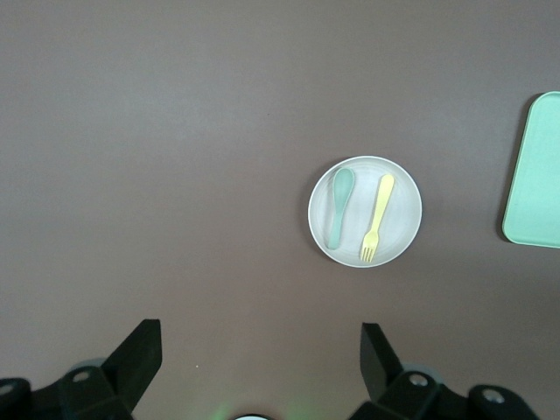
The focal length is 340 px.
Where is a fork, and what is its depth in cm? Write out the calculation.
Location: (370, 242)
Opposite edges: (364, 261), (390, 174)
Apparent size = sqrt((390 - 364)**2 + (261 - 174)**2) = 91 px
True size ~ 16.3 cm
Distance from the camera = focal length * true size / apparent size = 340 * 16.3 / 91 = 60.9 cm
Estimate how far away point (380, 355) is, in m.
0.121
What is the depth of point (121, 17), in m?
0.567
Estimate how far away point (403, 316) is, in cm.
65.2
